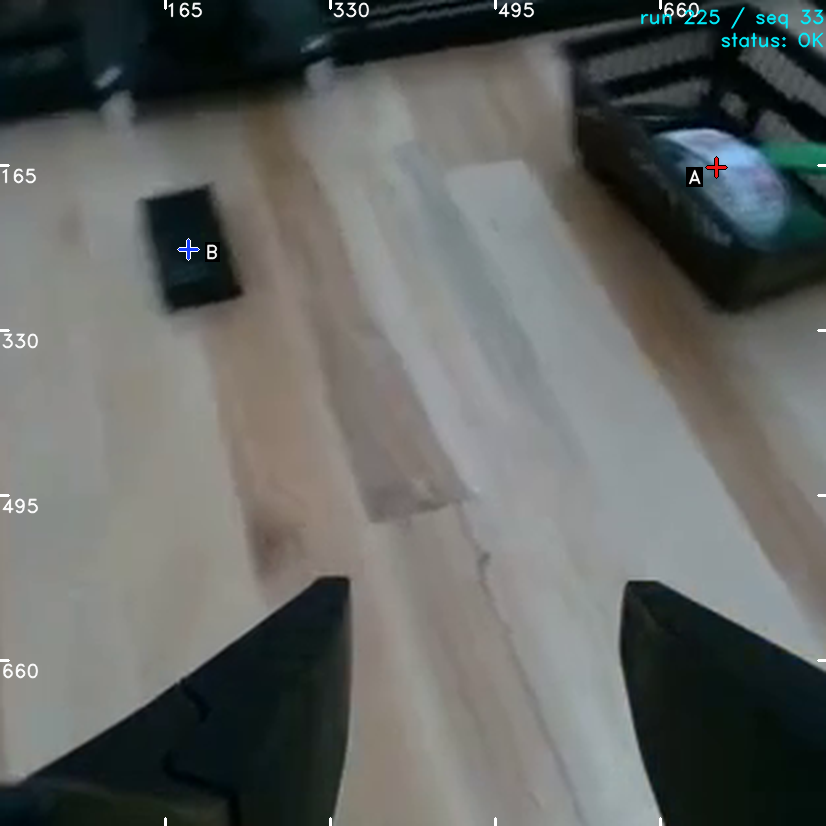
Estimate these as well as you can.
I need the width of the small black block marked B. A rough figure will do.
33 millimetres.

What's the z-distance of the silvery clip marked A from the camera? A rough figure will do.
341 millimetres.

